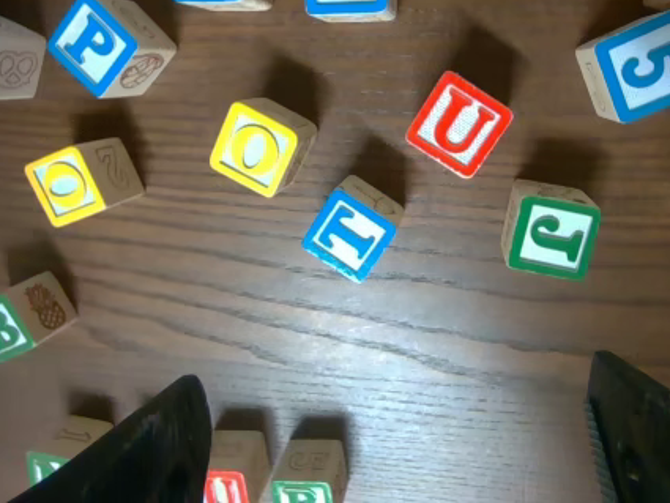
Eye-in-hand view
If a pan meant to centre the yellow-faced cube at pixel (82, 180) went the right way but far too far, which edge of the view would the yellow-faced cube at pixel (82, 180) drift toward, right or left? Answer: right
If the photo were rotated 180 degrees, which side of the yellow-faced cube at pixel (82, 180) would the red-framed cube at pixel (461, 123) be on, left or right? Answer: left
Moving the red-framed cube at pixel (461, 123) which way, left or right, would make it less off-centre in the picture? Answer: left
